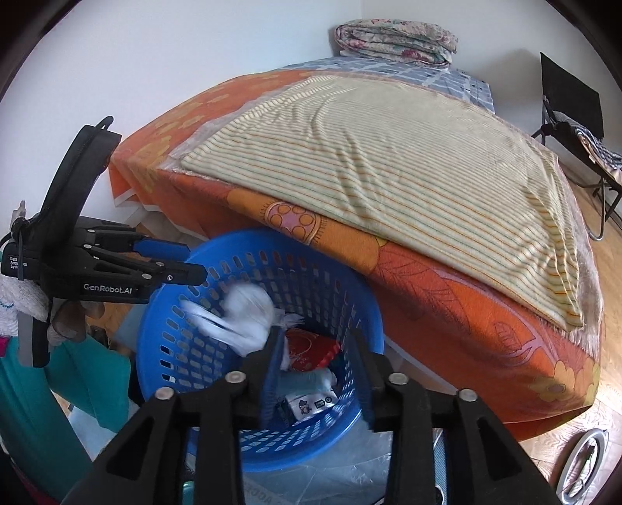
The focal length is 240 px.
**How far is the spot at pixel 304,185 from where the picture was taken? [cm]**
It's about 22.0 centimetres away.

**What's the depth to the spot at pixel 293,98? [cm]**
Approximately 36.0 centimetres.

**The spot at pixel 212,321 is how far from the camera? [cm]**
Close to 23.0 centimetres.

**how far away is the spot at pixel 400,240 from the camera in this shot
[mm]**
Looks like 175 millimetres.

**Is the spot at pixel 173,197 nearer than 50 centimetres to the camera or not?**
Yes

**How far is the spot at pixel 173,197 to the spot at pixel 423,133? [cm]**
They're about 40.4 centimetres apart.

